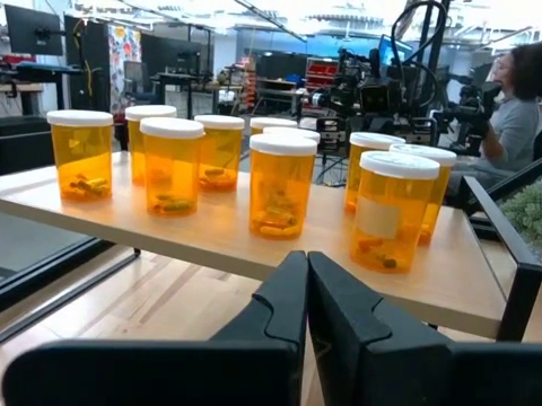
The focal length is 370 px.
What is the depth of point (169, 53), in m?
4.331
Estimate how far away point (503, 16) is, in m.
3.376
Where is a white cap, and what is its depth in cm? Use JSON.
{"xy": [391, 164], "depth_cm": 20.0}
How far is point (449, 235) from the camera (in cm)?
29.3
